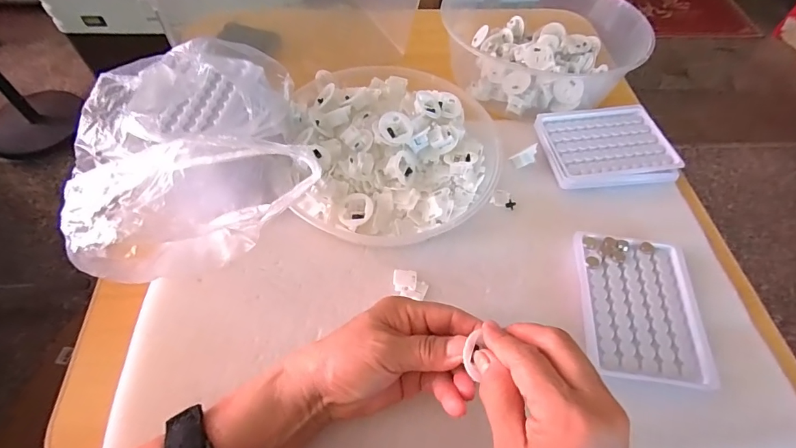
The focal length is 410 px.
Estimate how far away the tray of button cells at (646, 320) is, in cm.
35.0
